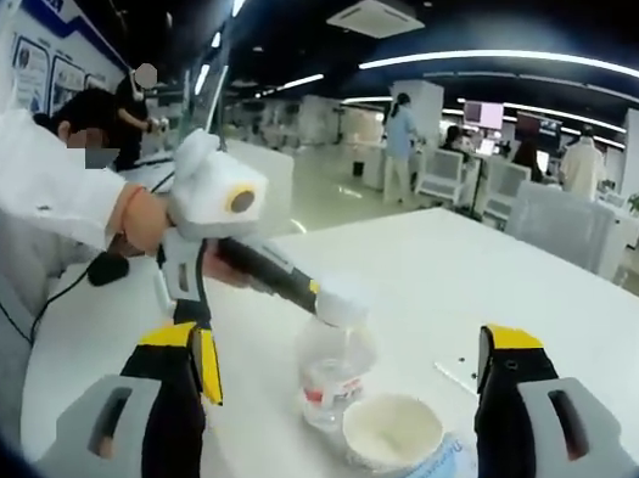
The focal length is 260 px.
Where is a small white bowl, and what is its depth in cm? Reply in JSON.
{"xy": [391, 431], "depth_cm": 13.4}
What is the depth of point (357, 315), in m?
0.144
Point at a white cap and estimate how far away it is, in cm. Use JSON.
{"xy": [342, 305], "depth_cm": 14.2}
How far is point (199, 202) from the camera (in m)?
0.170
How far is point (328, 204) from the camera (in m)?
3.463
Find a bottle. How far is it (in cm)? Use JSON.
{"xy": [337, 354], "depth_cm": 14.7}
